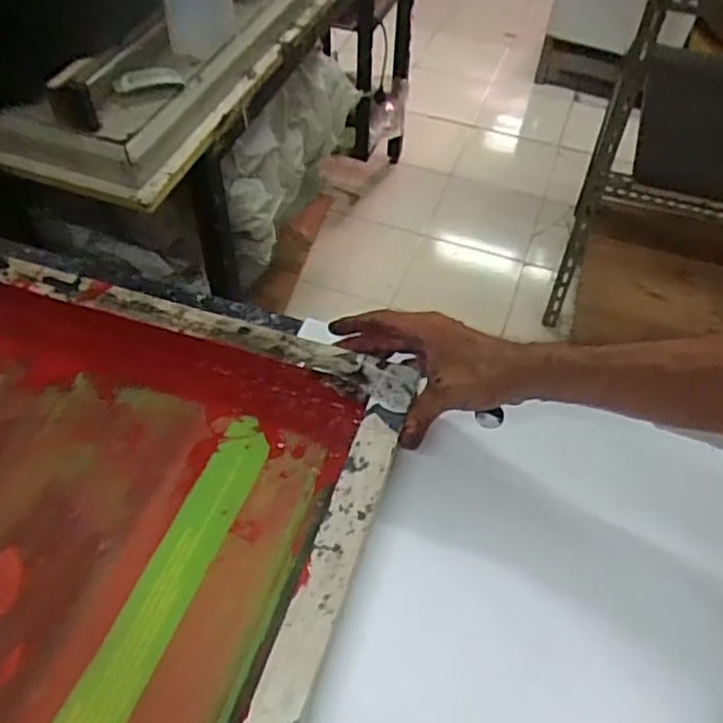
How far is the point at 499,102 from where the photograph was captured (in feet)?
8.674

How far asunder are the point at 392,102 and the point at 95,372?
131.2cm

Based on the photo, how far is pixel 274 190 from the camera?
4.007 feet

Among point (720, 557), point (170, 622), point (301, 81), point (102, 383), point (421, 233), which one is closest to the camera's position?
point (170, 622)

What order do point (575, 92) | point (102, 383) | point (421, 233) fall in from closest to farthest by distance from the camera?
point (102, 383), point (421, 233), point (575, 92)

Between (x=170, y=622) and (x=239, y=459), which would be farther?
(x=239, y=459)

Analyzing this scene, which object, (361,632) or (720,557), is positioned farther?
(720,557)

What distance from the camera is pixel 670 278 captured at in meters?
1.709

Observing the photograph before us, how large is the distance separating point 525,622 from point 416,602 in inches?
3.21

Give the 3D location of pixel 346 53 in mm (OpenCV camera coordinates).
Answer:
(-48, -968, 2109)

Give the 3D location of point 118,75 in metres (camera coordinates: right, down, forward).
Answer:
(-0.300, -0.353, 0.829)

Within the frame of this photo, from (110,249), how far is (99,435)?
858 millimetres

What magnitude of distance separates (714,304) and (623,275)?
0.737 ft

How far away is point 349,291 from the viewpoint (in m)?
1.792

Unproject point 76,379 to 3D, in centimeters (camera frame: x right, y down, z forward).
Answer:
(-24.8, 1.6, 58.3)

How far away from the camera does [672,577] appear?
0.519 meters

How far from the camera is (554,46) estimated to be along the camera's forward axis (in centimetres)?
215.0

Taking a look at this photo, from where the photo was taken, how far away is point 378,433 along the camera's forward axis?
1.691 feet

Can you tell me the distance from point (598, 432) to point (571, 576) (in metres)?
0.137

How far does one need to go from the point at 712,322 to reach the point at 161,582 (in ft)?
5.144

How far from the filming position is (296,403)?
1.909ft

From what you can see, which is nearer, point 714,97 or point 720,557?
point 720,557

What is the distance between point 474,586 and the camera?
1.655 feet
